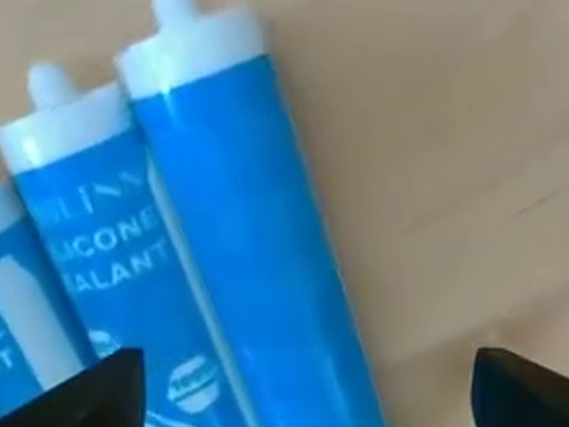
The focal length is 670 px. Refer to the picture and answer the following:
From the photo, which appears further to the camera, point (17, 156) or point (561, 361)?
point (561, 361)

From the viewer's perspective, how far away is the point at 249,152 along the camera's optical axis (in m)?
0.212

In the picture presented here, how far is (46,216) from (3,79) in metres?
0.068

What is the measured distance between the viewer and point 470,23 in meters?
0.238

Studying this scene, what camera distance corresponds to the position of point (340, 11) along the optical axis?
0.238 meters

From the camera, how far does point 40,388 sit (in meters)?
0.083

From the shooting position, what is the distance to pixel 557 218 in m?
0.257

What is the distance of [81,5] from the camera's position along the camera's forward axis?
239mm

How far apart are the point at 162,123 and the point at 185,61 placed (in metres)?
0.020

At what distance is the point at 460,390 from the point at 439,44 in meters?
0.138

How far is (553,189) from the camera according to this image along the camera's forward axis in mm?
254

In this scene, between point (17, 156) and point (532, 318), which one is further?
point (532, 318)

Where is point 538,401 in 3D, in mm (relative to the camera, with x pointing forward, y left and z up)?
(87, -32, -24)

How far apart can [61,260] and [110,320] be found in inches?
1.04

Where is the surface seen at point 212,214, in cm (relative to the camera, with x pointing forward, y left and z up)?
(21.5, 2.4, -0.1)

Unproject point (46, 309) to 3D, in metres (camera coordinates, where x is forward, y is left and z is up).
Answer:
(0.230, 0.085, -0.034)

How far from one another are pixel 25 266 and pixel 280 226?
0.090m

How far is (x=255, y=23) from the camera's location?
212mm

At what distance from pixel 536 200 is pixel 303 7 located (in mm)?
110

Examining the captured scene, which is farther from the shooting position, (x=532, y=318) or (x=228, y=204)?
(x=532, y=318)

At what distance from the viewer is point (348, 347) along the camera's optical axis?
0.791 ft
